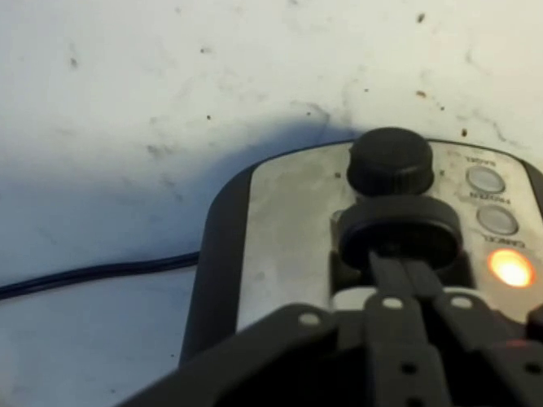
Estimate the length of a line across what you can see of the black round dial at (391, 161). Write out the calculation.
Actual size: about 2.7 cm
Opposite edges: (349, 164), (432, 159)
Size in pixels = sqrt((432 - 349)^2 + (164 - 159)^2) = 83 px
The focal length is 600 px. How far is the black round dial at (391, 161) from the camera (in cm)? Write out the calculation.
Distance = focal length * actual size / size in pixels = 600 * 2.7 / 83 = 19.5 cm
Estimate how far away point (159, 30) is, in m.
0.218
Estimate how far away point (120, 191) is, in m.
0.268
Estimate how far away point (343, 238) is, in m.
0.176
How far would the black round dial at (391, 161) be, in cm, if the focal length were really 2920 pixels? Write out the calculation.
Distance = focal length * actual size / size in pixels = 2920 * 2.7 / 83 = 95.0 cm
